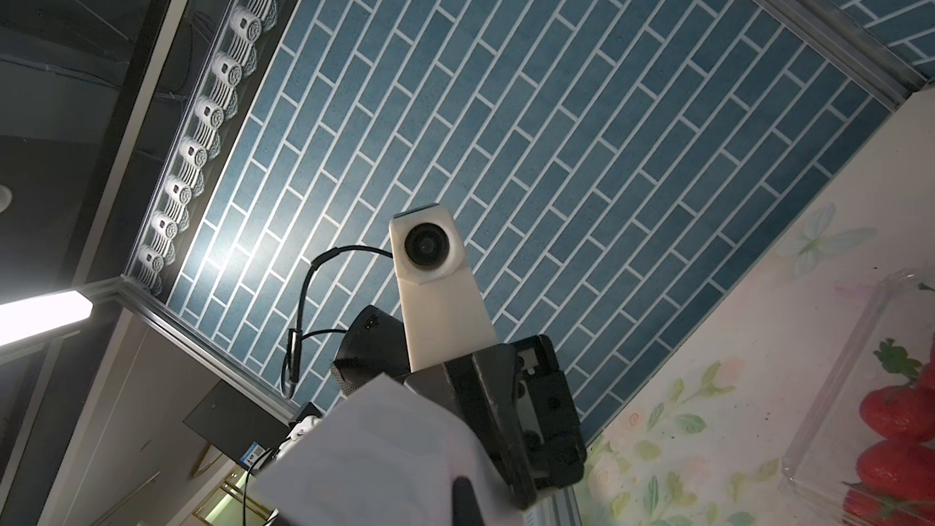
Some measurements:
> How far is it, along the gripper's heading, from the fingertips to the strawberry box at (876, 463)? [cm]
Looks like 11.6 cm.
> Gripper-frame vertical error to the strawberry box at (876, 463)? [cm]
Move 13.3 cm down.
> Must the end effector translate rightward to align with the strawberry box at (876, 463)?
yes
